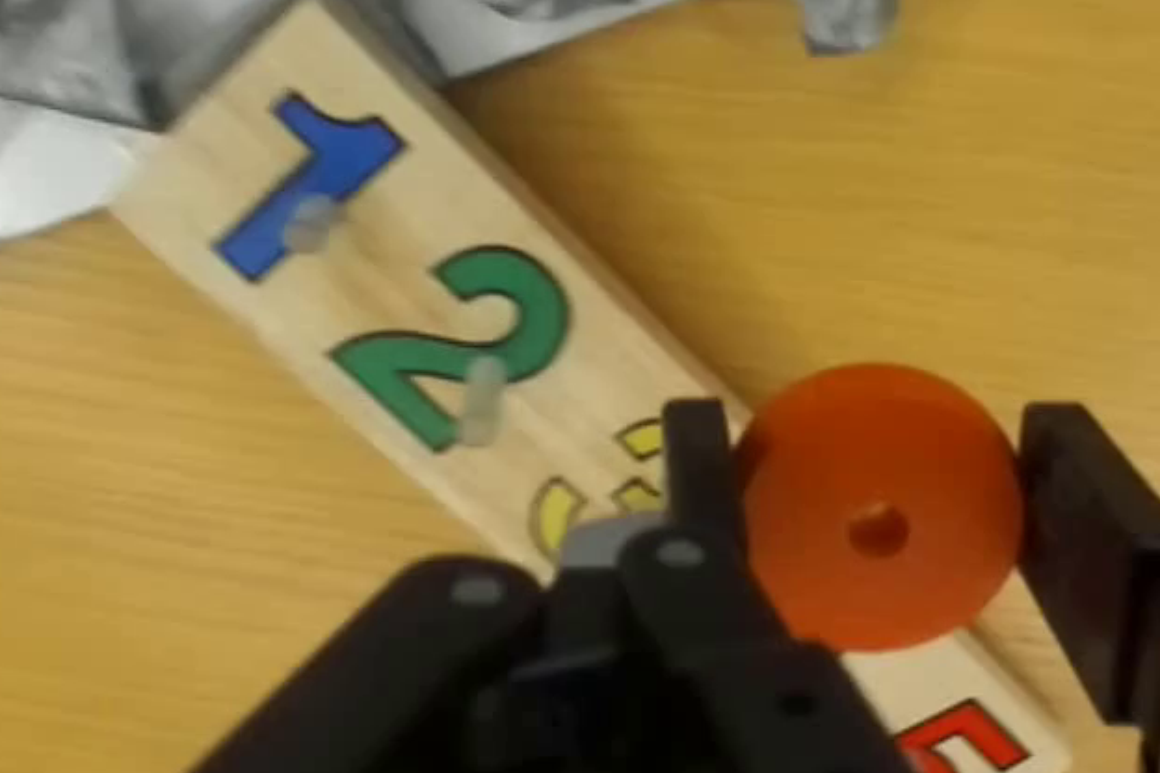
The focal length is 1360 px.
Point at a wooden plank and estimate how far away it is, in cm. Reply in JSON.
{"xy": [324, 199], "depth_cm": 23.0}
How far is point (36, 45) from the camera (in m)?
0.229
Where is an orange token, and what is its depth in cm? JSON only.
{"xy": [878, 456], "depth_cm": 16.1}
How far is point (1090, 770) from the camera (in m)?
0.306
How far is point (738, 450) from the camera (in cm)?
16.7
